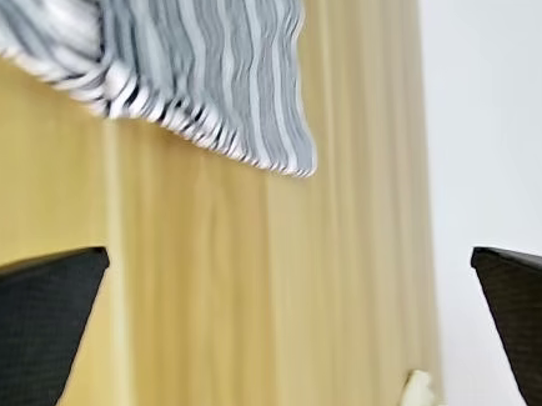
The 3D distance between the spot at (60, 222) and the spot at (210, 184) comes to 0.113 meters.
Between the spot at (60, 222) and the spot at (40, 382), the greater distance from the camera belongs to the spot at (60, 222).
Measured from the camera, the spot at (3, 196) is 0.166 meters away.
